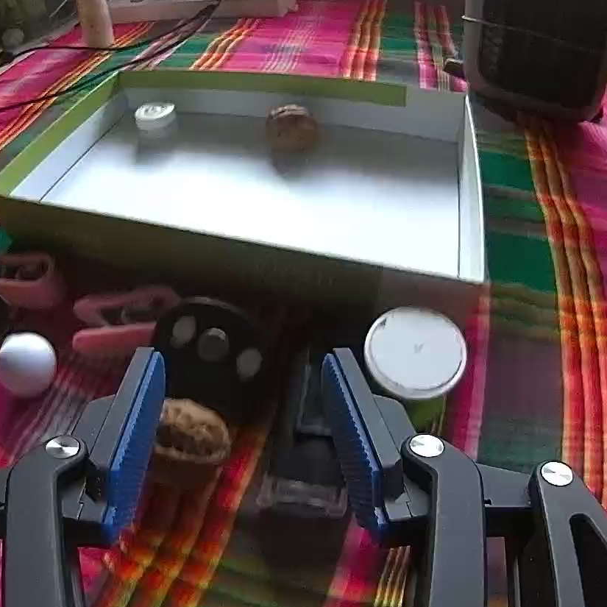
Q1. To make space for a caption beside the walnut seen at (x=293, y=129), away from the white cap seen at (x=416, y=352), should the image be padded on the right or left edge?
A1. left

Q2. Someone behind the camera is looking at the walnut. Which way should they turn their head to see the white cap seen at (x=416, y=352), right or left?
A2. right

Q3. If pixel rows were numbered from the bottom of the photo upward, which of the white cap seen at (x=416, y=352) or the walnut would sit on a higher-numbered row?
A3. the walnut

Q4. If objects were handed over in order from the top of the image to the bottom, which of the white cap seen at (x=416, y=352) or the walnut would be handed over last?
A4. the white cap

